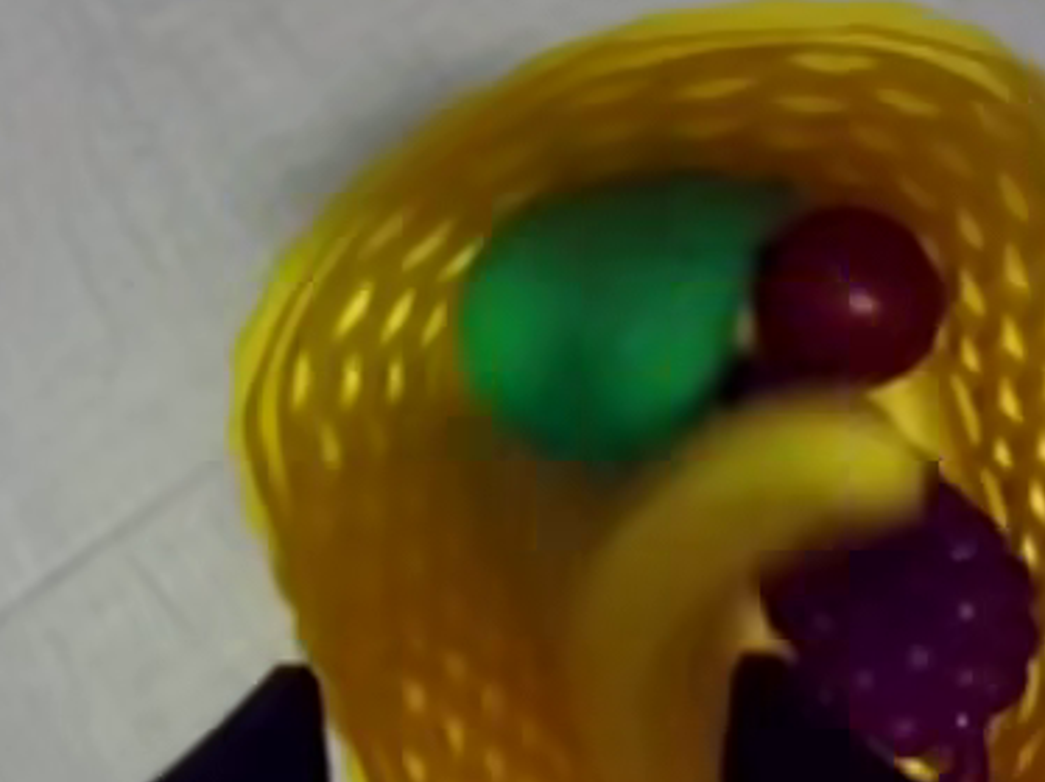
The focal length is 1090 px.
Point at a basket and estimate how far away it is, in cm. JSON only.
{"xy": [859, 99], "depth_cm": 21.9}
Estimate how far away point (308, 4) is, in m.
0.307
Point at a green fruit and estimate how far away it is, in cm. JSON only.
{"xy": [610, 272], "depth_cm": 24.4}
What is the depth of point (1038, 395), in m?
0.249
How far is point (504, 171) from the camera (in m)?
0.225
